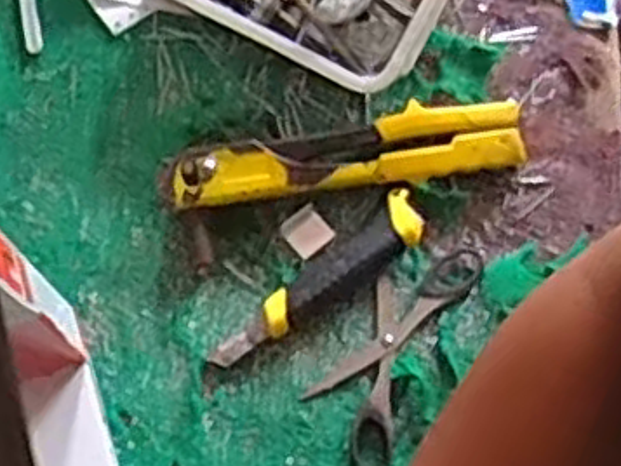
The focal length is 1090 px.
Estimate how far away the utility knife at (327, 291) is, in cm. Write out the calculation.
Edges: (220, 374), (417, 207)
Real size across the view ≈ 17.5 cm
Size in the image = √((417 − 220)² + (374 − 207)²) = 258 px
Depth = focal length × real size / size in the image = 1090 × 17.5 / 258 = 73.9 cm
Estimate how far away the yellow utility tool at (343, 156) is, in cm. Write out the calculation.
Edges: (162, 185), (522, 127)
Real size across the view ≈ 25.2 cm
Size in the image = √((522 − 162)² + (185 − 127)²) = 365 px
Depth = focal length × real size / size in the image = 1090 × 25.2 / 365 = 75.3 cm
